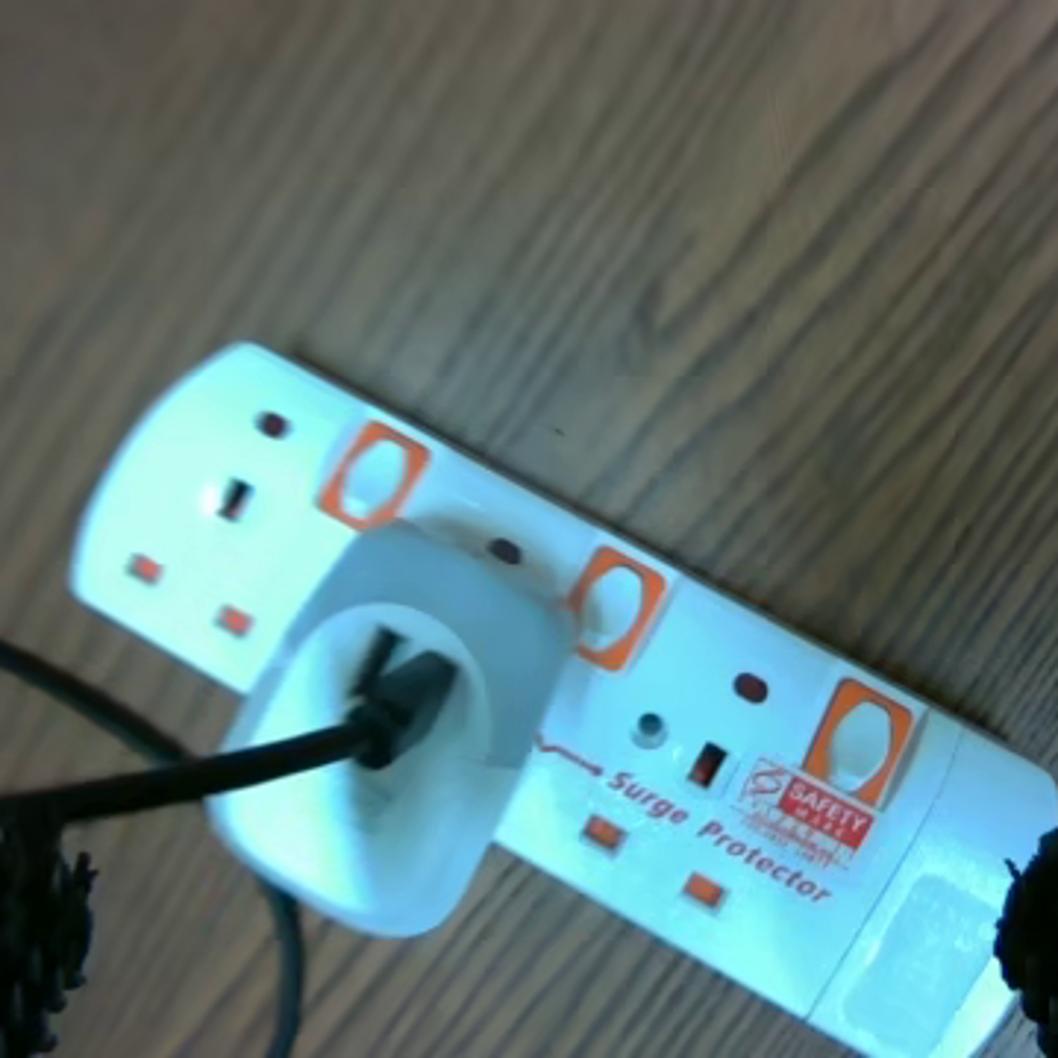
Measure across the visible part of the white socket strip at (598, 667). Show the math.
True size ≈ 6.4 cm
Edges: (500, 839), (660, 559)
Apparent size = √((660 - 500)² + (839 - 559)²) = 322 px
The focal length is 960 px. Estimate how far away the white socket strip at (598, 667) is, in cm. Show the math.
Distance = focal length · true size / apparent size = 960 · 6.4 / 322 = 19.1 cm
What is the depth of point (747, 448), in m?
0.206
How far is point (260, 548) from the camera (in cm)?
19.4
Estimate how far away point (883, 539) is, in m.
0.203
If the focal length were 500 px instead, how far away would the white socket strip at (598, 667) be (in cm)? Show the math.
Distance = focal length · true size / apparent size = 500 · 6.4 / 322 = 9.9 cm
